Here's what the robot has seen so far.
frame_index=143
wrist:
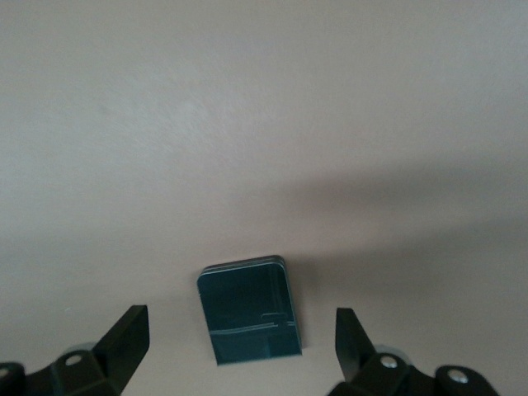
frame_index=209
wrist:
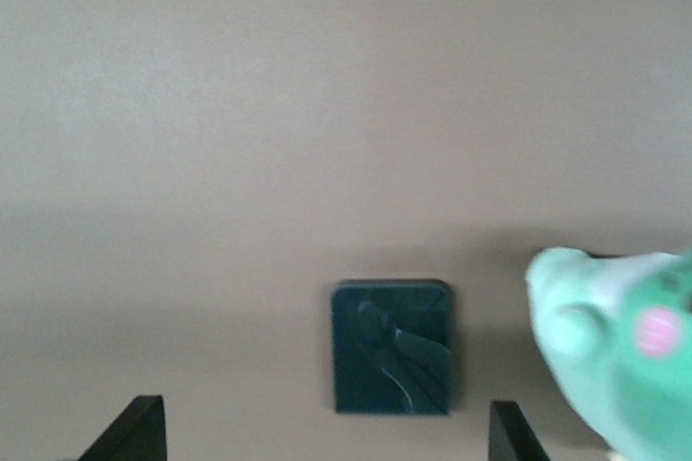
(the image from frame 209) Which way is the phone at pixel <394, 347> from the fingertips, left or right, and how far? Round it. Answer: 1 inch right.
